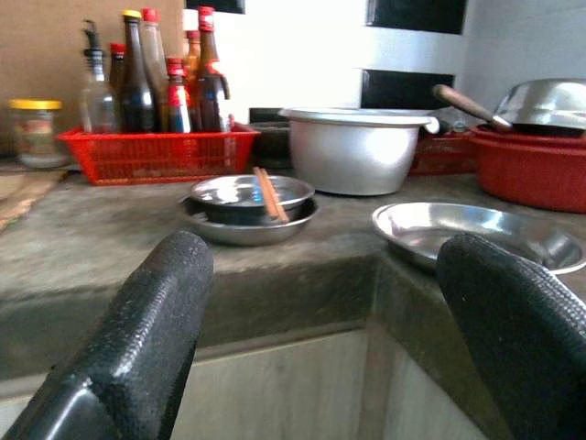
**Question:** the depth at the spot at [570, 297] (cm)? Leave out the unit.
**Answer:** 6.5

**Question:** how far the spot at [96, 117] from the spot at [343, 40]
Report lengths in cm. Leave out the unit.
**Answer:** 58.7

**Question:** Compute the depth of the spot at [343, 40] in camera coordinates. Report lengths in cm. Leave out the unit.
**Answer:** 89.0

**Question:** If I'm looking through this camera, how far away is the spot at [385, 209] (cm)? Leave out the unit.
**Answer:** 42.4

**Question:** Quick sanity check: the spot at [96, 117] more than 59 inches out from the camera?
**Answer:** no

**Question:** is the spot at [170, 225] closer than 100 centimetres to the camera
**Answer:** yes

